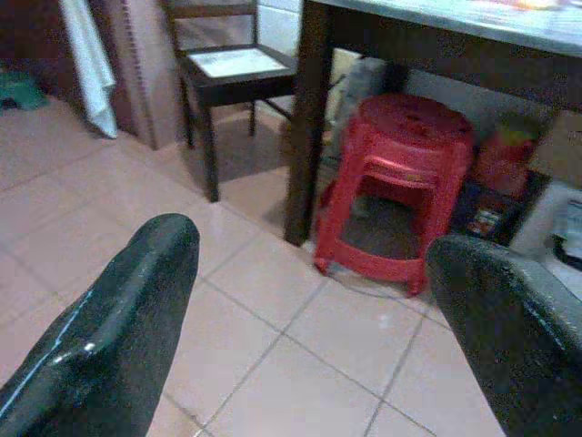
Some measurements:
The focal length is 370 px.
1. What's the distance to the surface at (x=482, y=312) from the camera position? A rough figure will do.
Looks like 3 inches.
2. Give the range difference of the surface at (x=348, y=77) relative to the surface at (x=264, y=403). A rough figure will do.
Close to 17 inches.
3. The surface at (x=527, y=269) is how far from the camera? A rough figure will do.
3 inches, roughly.
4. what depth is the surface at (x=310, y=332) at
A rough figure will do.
That's 36 inches.
